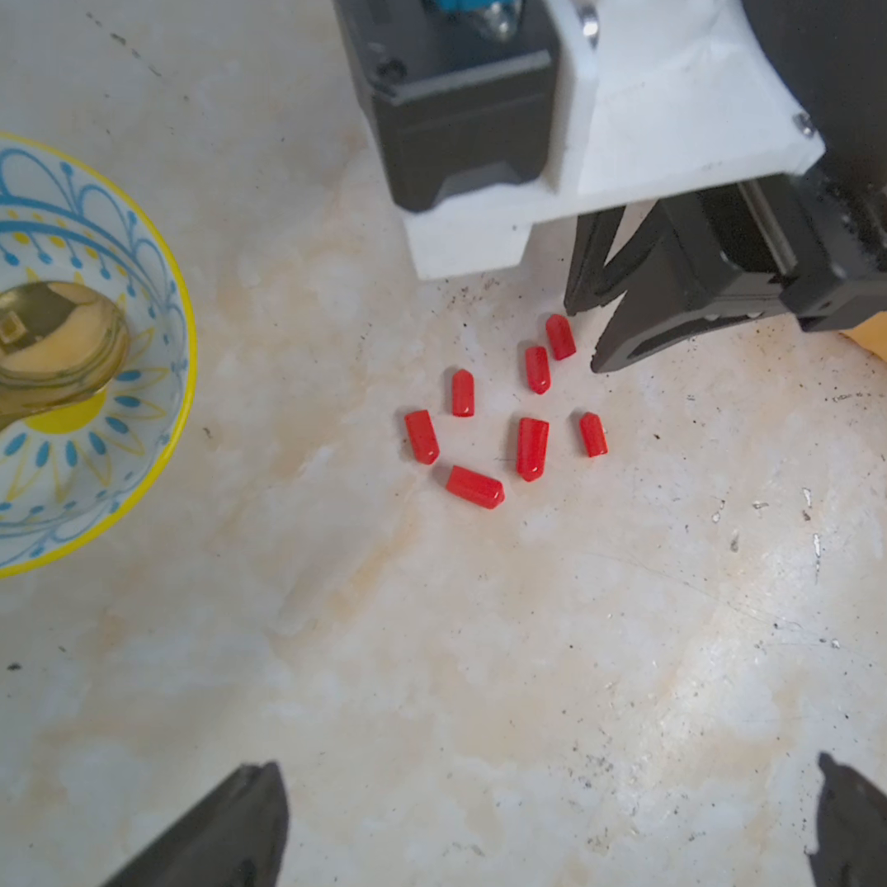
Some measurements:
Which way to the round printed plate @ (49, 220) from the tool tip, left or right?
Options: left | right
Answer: left
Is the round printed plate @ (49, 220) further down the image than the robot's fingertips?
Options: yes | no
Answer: no
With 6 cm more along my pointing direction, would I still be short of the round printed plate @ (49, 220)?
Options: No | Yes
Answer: Yes
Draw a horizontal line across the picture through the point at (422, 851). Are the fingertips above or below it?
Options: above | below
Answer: above
